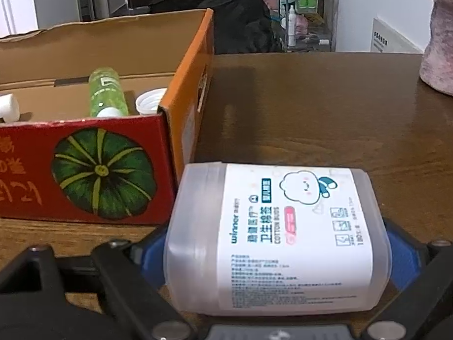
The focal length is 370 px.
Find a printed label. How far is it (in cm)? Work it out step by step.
Position in the image: (294, 238)
Edges: (219, 237), (370, 243)
Size in pixels = √((370 - 219)² + (243 - 237)²) = 151 px
Actual size ≈ 5.0 cm
Depth = focal length · actual size / size in pixels = 370 · 5.0 / 151 = 12.3 cm
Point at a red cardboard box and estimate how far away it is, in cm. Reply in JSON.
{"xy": [56, 164], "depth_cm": 16.4}
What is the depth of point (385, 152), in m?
0.26
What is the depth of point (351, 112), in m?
0.31
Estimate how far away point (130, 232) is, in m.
0.19
